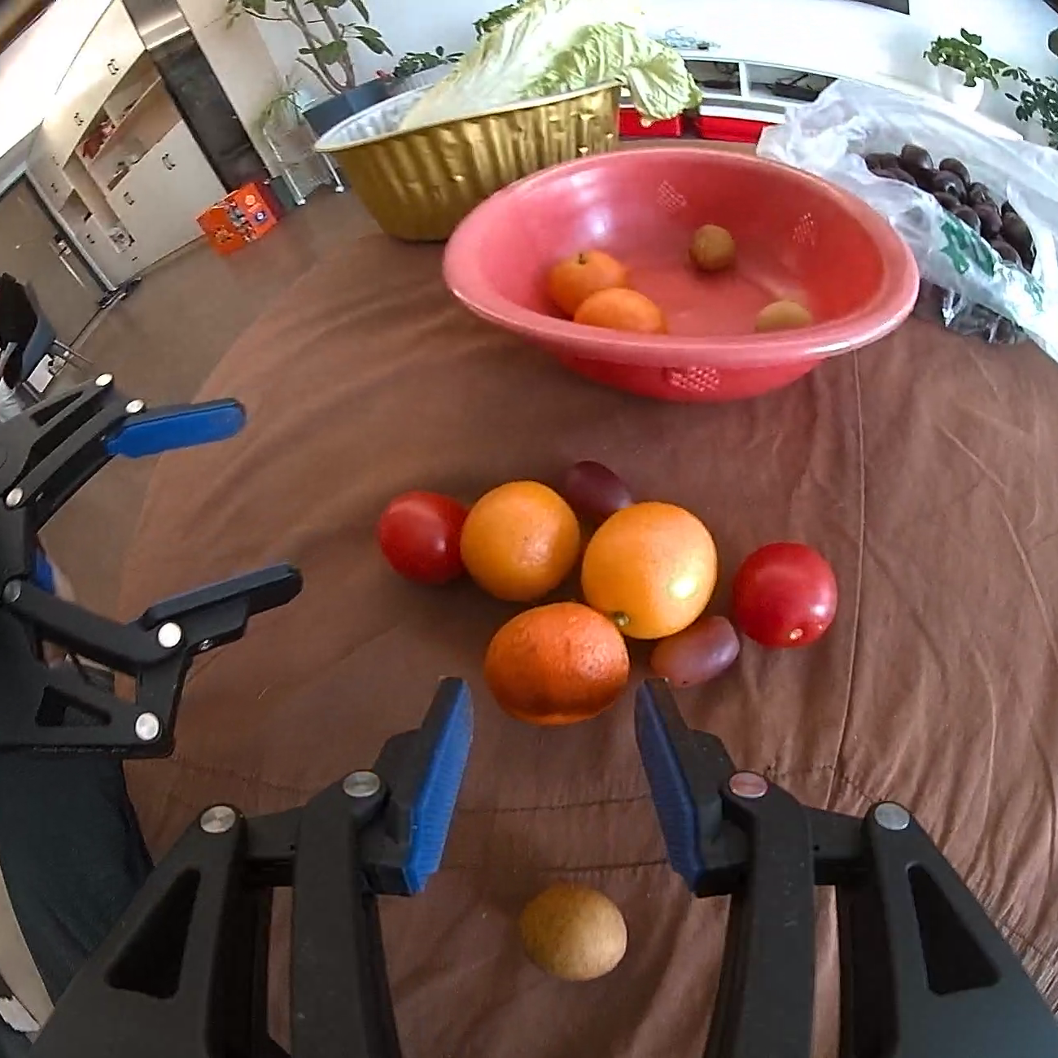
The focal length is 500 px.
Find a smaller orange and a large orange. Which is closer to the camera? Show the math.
Smaller orange: pixel (619, 310), depth ≈ 16.6 cm
Large orange: pixel (651, 560), depth ≈ 12.7 cm
Comparison: 12.7 < 16.6
Answer: large orange
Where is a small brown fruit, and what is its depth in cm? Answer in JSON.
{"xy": [574, 931], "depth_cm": 9.8}
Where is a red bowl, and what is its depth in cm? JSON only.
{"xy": [809, 240], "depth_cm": 18.3}
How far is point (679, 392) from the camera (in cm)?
16.6
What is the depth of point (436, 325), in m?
0.243
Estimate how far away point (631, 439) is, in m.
0.183
